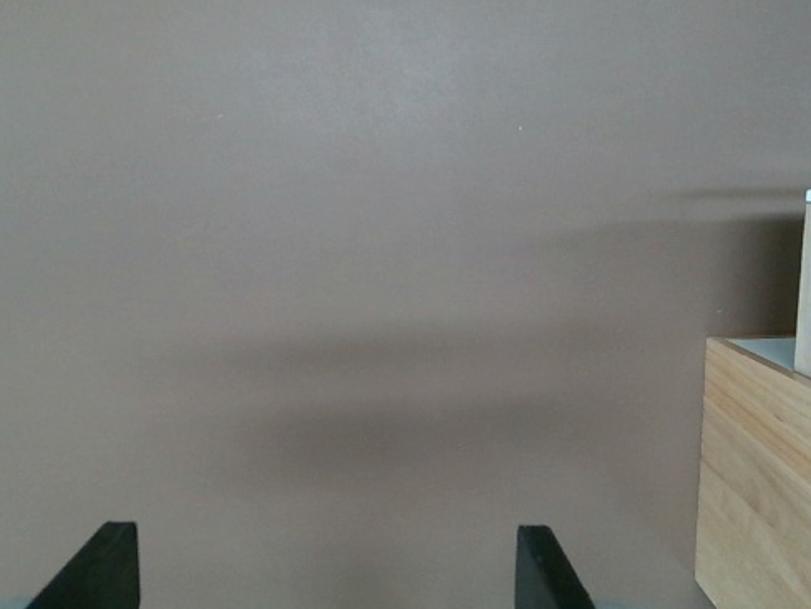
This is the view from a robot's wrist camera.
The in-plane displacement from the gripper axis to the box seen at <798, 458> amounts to 32.2 centimetres to the right and 8.3 centimetres down.
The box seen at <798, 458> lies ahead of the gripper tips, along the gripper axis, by 29.4 centimetres.
